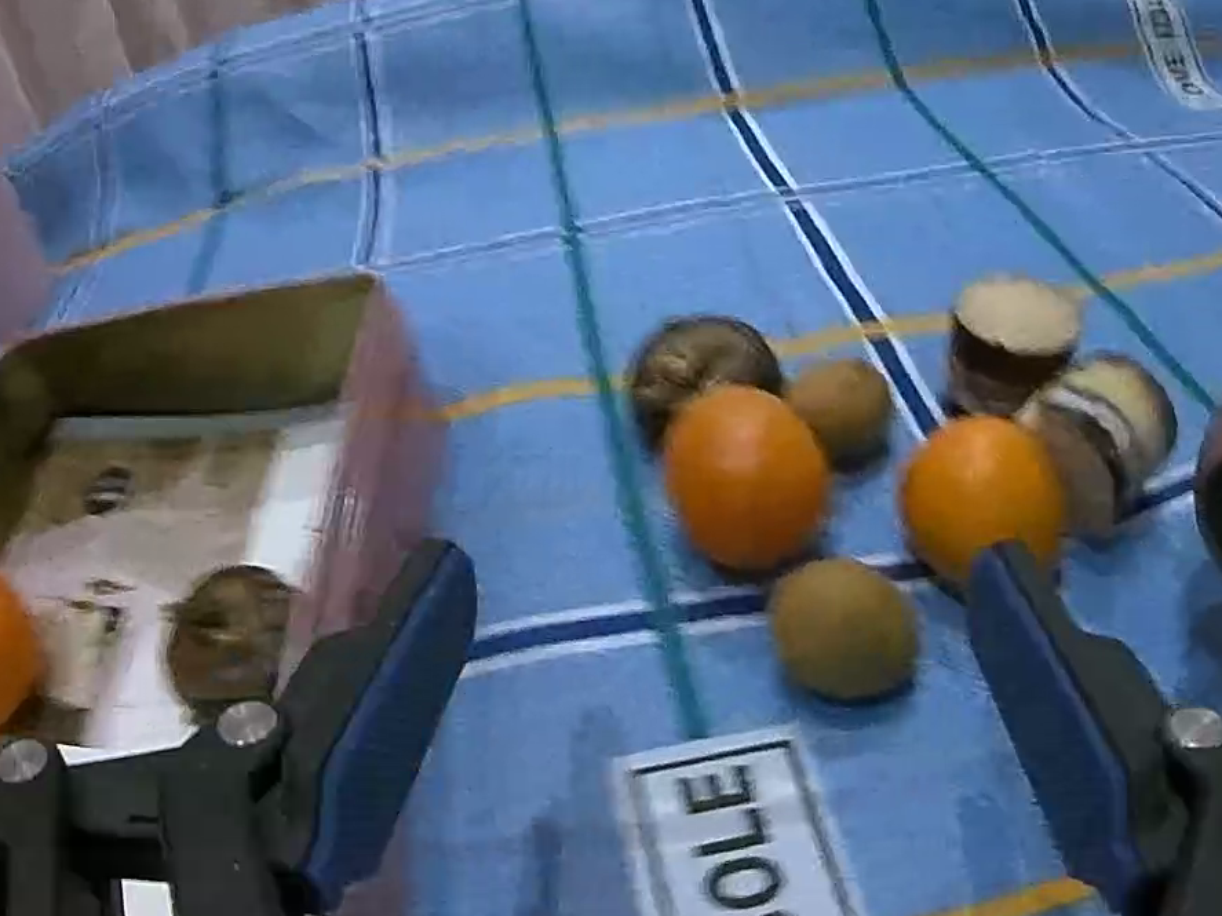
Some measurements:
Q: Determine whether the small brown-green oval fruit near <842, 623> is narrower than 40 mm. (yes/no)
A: yes
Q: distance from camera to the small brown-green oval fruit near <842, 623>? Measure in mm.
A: 146
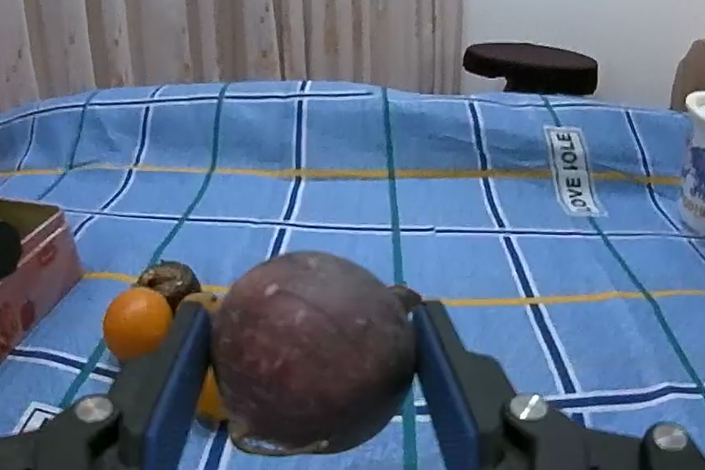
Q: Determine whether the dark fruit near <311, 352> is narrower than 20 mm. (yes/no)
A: no
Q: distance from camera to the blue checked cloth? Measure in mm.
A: 398
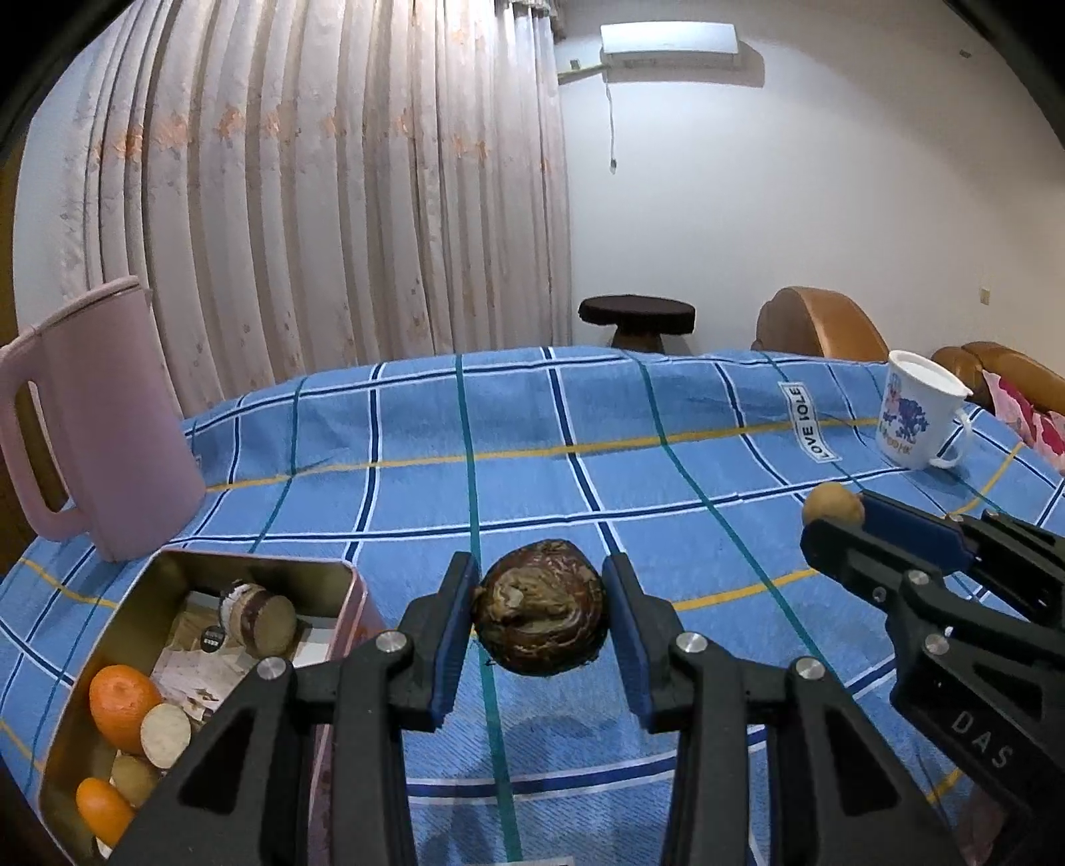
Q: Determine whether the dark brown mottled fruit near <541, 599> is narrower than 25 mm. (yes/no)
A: no
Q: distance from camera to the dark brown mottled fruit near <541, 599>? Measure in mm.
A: 98
